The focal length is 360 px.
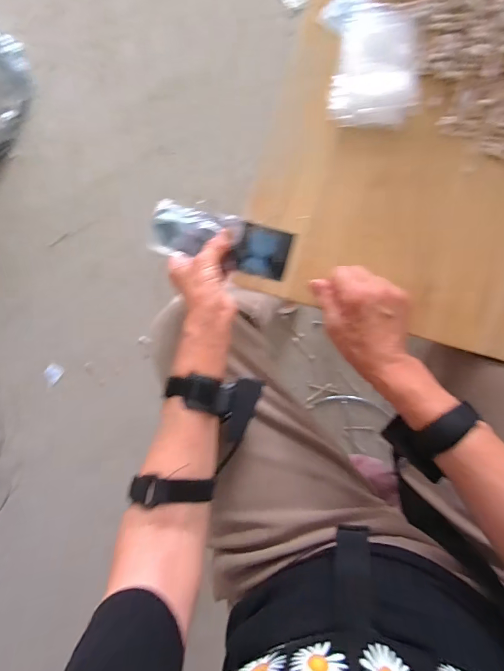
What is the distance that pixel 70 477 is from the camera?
1.105 metres

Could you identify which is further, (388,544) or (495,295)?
(495,295)

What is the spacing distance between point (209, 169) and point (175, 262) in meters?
0.716

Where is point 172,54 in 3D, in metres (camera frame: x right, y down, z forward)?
(-0.224, -0.798, 1.000)

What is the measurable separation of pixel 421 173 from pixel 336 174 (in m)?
0.092

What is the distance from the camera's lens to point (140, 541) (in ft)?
0.991

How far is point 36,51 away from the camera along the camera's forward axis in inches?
40.29

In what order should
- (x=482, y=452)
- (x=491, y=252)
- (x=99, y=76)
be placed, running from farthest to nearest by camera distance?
1. (x=99, y=76)
2. (x=491, y=252)
3. (x=482, y=452)

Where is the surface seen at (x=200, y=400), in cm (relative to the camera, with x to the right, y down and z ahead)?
(-5.1, 6.4, 36.3)

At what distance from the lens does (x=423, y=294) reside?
0.397 metres

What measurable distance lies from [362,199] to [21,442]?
1.158 m

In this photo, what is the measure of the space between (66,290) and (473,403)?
41.61 inches

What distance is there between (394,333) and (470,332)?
0.347 ft

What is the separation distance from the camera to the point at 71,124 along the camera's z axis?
1.029 metres

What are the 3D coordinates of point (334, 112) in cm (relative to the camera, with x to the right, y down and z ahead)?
(9.5, -25.5, 39.9)

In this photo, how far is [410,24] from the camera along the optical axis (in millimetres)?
387

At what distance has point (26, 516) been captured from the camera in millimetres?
1103

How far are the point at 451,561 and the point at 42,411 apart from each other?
1.093 m

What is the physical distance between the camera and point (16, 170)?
3.533 feet

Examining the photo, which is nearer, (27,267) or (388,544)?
(388,544)

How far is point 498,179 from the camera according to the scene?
0.377 metres

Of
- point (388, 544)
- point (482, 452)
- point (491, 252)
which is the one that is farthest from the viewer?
point (491, 252)
